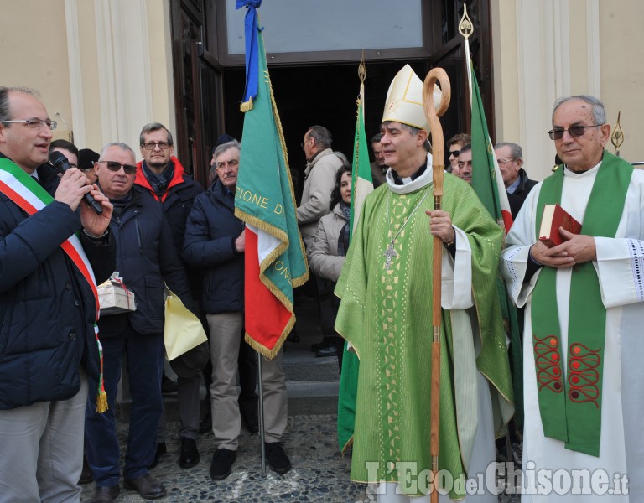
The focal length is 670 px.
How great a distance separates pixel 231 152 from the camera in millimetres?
4289

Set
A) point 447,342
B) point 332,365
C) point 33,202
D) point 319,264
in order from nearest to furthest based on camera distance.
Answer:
point 33,202 < point 447,342 < point 319,264 < point 332,365

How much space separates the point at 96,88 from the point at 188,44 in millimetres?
981

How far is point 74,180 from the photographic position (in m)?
2.53

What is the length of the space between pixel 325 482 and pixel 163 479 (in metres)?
0.96

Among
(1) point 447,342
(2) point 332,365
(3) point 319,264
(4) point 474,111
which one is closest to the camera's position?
(1) point 447,342

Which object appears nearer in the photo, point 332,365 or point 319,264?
point 319,264

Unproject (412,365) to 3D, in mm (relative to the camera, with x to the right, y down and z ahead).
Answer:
(409, 519, 3051)

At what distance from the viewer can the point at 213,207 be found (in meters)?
4.21

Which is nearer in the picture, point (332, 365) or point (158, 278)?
point (158, 278)

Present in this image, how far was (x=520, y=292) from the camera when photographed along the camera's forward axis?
305 centimetres

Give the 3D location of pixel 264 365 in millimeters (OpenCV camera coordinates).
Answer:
(-360, 718, 4215)

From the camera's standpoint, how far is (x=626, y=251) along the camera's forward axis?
2730 mm

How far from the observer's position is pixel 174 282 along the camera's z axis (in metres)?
4.09

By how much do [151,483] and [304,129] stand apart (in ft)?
31.2

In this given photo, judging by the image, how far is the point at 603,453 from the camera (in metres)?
2.78

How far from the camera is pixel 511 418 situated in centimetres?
343

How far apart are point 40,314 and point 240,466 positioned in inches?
81.4

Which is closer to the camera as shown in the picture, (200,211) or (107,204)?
(107,204)

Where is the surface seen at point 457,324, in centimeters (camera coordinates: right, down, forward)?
(60, 32, 300)

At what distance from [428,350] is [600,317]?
0.75m

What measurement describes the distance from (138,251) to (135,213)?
22 cm

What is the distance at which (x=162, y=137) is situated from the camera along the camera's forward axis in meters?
4.36
